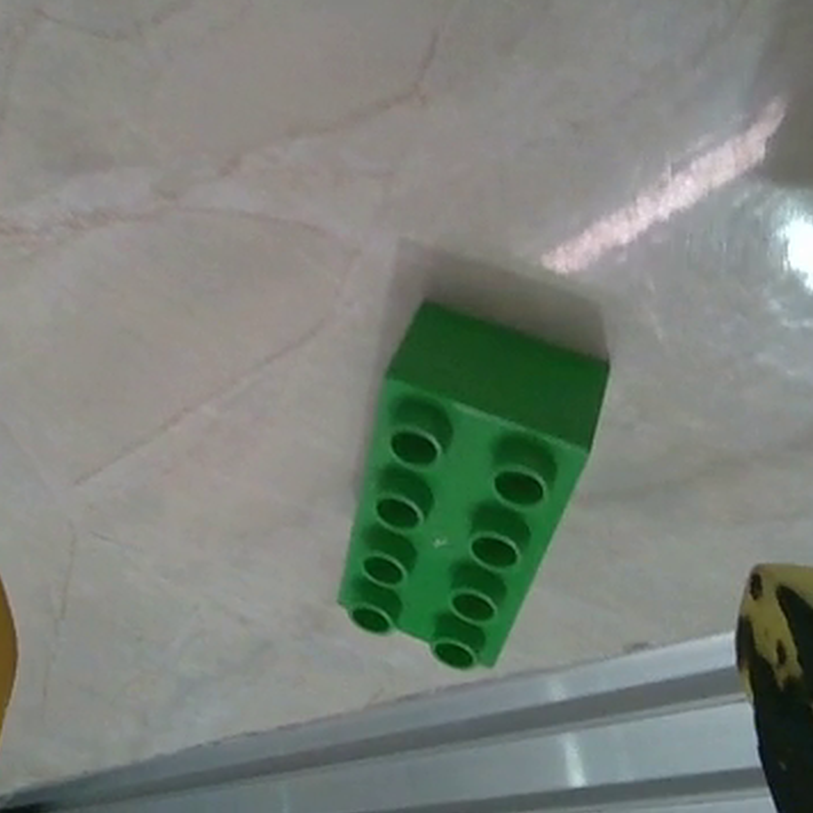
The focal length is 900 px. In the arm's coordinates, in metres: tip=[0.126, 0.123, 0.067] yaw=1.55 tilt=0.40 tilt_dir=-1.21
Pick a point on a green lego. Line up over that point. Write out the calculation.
Green lego: pixel (488, 408)
Where the gripper would land: (512, 292)
Error right in the picture ≈ 0.002 m
Error up in the picture ≈ -0.008 m
Picture right, in the arm's axes = (cos(yaw), sin(yaw)) = (cos(1.55), sin(1.55)) = (0.021, 1.000)
Picture up, in the arm's axes = (-sin(yaw), cos(yaw)) = (-1.000, 0.021)
Move = error right × picture right + error up × picture up = 0.002 × (0.021, 1.000) + (-0.008) × (-1.000, 0.021) = (0.008, 0.002) m
Target = tip + move = (0.126, 0.123) + (0.008, 0.002) = (0.134, 0.125) m
Length of the move = √(0.008² + 0.002²) = 0.008 m
Lined up to begin with (within 0.02 m)? 0.008 < 0.02, so yes
